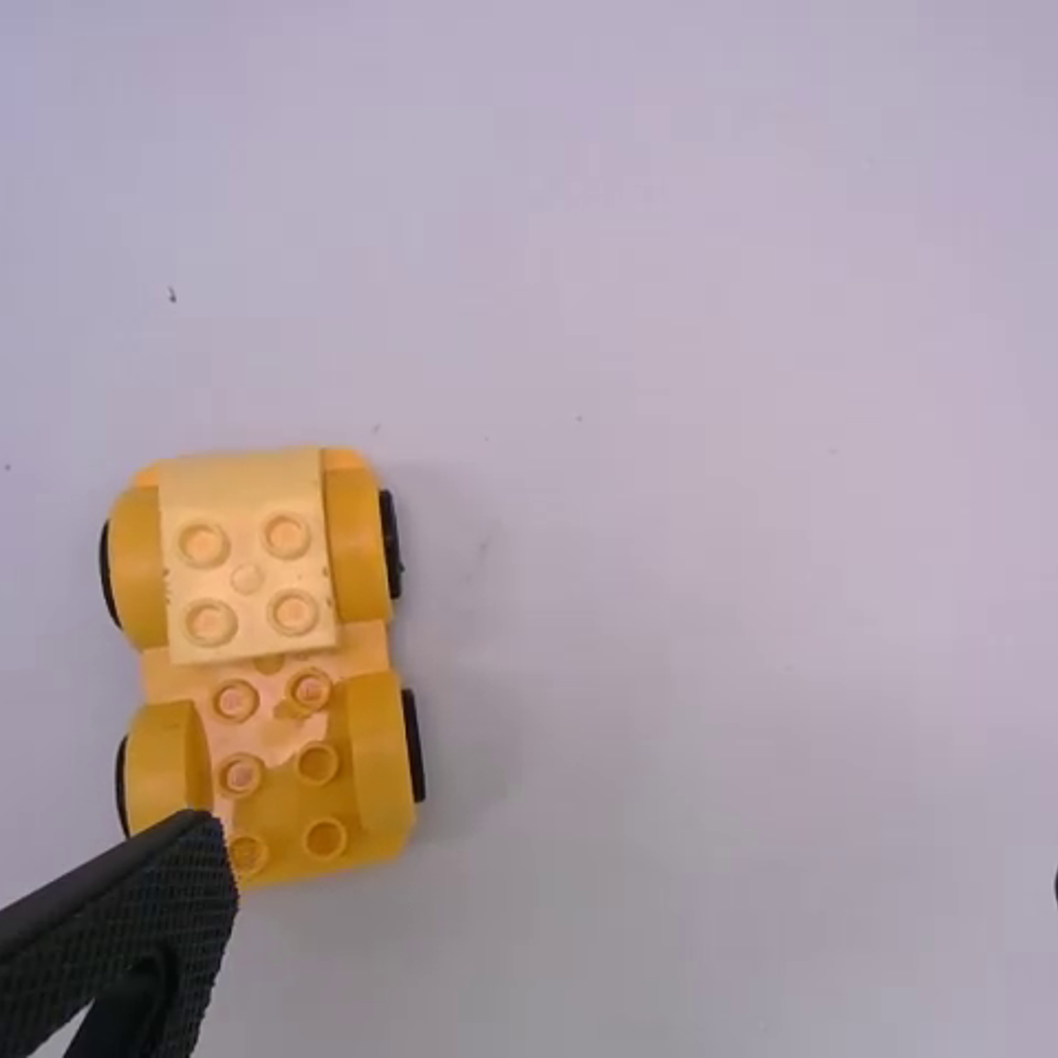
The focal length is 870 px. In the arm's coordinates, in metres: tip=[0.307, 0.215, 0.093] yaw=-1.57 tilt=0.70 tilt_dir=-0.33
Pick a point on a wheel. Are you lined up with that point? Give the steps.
Wheel: pixel (386, 501)
Going straight down, the gripper lands at: (508, 780)
Error right in the picture ≈ -0.033 m
Error up in the picture ≈ 0.066 m
Picture right, in the arm's axes = (cos(yaw), sin(yaw)) = (cos(-1.57), sin(-1.57)) = (0.001, -1.000)
Picture up, in the arm's axes = (-sin(yaw), cos(yaw)) = (1.000, 0.001)
Move = error right × picture right + error up × picture up = -0.033 × (0.001, -1.000) + 0.066 × (1.000, 0.001) = (0.066, 0.033) m
Target = tip + move = (0.307, 0.215) + (0.066, 0.033) = (0.373, 0.248) m
Distance to move = √(0.066² + 0.033²) = 0.074 m
Lined up (within 0.02 m)? 0.074 ≥ 0.02, so no
